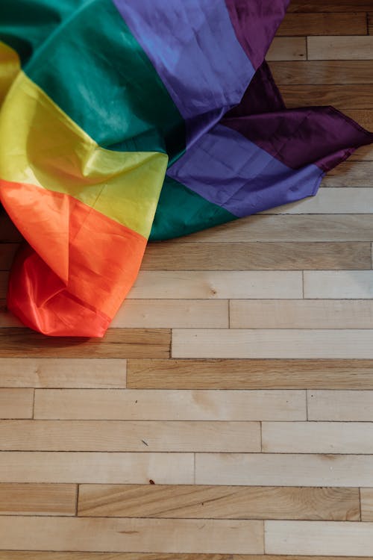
Question: Tell me the distance from the viewpoint to the light wood floor plank at (218, 502). Measure in feet. Leave out the unit.
Answer: 5.2

Question: how long the light wood floor plank at (218, 502) in real life
Measure in feet. Leave out the unit.
Answer: 1.5

Question: 0.092 feet of clearance, enough for the light wood floor plank at (218, 502)? True or false?
Answer: false

